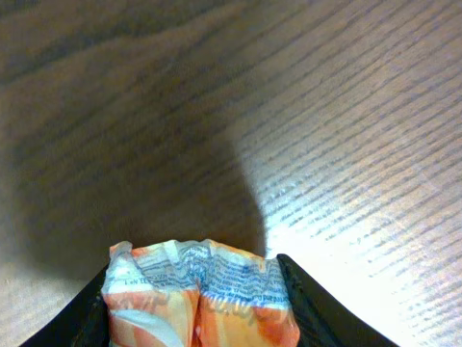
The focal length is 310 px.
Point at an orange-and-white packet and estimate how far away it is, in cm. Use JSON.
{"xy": [193, 293], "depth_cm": 7.4}
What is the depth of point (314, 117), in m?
0.095
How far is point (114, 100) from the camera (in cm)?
9.0
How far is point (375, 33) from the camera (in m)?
0.091
